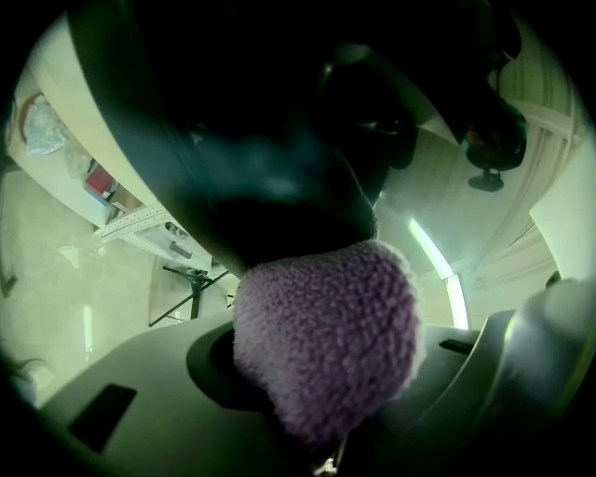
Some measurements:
<question>What is the depth value of the spot at <179, 251>? (Unit: inches) Digits only.</question>
<answer>27.9</answer>
